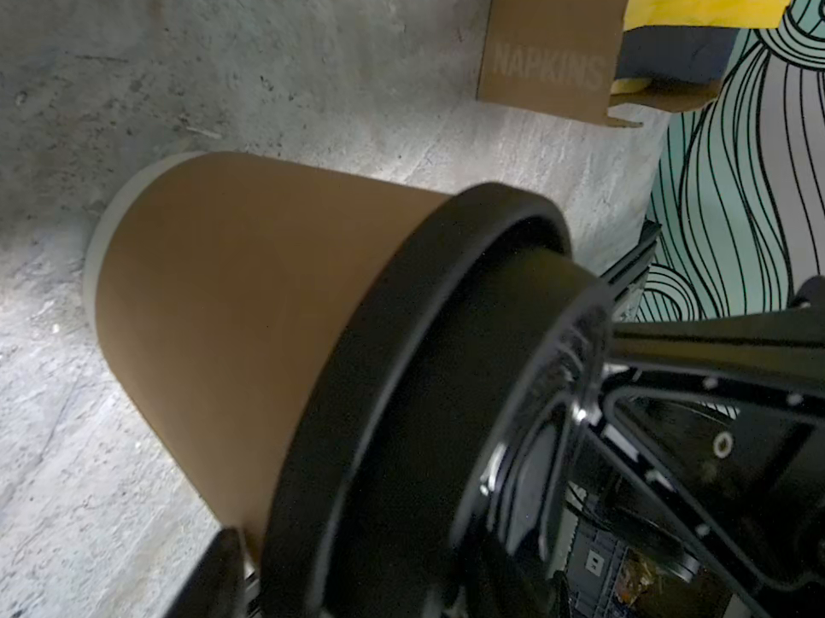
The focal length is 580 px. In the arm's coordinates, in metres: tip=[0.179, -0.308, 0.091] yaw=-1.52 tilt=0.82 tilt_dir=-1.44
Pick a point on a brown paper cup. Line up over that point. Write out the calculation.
Brown paper cup: pixel (238, 250)
Spot straight below the gripper: (337, 560)
Gap right in the image ≈ 0.010 m (measured in the arm's xy plane; from this camera angle, the point appears left of the landing spot)
Gap up in the image ≈ 0.038 m
Image right, in the arm's axes = (cos(yaw), sin(yaw)) = (cos(-1.52), sin(-1.52)) = (0.051, -0.999)
Image up, in the arm's axes = (-sin(yaw), cos(yaw)) = (0.999, 0.051)
Move = gap right × image right + gap up × image up = 0.010 × (0.051, -0.999) + 0.038 × (0.999, 0.051) = (0.038, -0.008) m
Target = tip + move = (0.179, -0.308) + (0.038, -0.008) = (0.217, -0.316) m
Distance to move = √(0.038² + (-0.008)²) = 0.039 m
Already lined up (within 0.02 m)? 0.039 ≥ 0.02, so no
